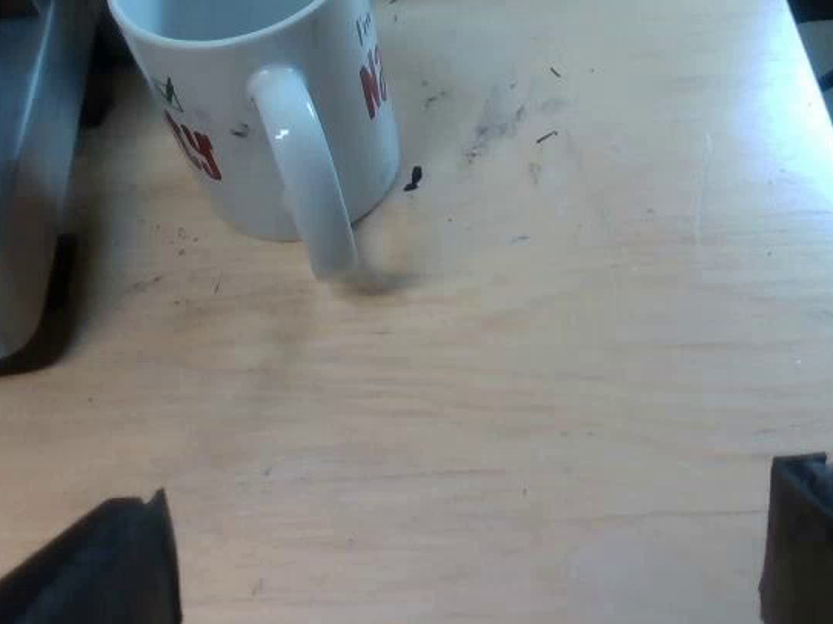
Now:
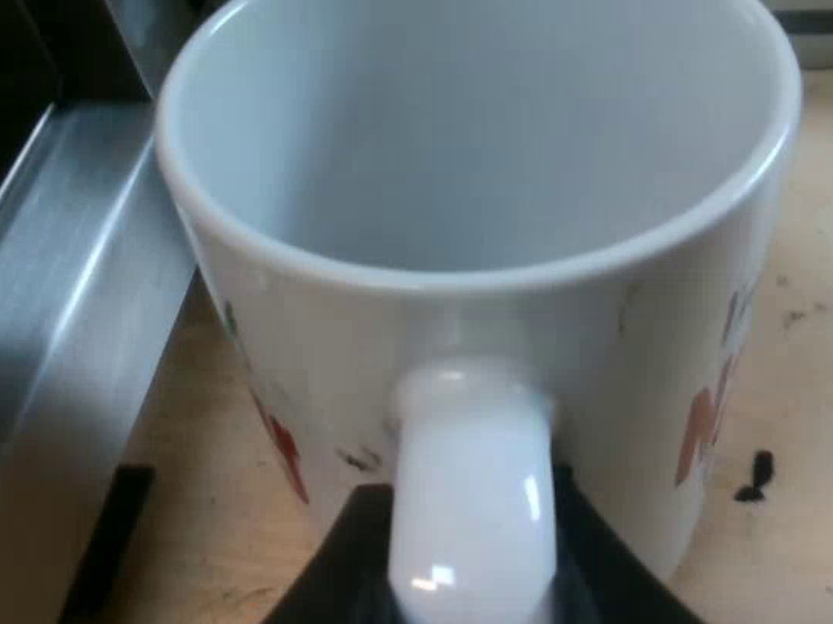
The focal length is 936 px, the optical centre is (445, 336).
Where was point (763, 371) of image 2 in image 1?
[415, 129]
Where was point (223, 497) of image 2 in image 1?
[124, 241]
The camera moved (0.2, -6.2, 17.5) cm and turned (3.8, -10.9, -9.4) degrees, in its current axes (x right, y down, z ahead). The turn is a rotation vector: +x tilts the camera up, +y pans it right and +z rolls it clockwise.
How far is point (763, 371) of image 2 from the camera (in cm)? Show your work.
Match in image 1: (415, 129)
Lens distortion: small
Corrected for the turn = (415, 129) rotated by (-3.8, 10.9, 9.4) degrees = (622, 203)
Disparity in y = 203 - 371 = -168 px
Pixels from centre = 203 - 336 = -133 px
Depth = (focal length × move down - pixels from centre × move ahead) / disparity = (936 × (-6.2) - (-133) × 17.5) / (-168) = (-5803.2 - (-2327.5)) / (-168) = -3475.7 / (-168) = 20.7 cm
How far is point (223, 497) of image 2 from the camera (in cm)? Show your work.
Match in image 1: (124, 241)
Lens distortion: small
Corrected for the turn = (124, 241) rotated by (-3.8, 10.9, 9.4) degrees = (327, 272)
Disparity in y = 272 - 497 = -225 px
Pixels from centre = 272 - 336 = -64 px
Depth = (focal length × move down - pixels from centre × move ahead) / disparity = (936 × (-6.2) - (-64) × 17.5) / (-225) = (-5803.2 - (-1120)) / (-225) = -4683.2 / (-225) = 20.8 cm
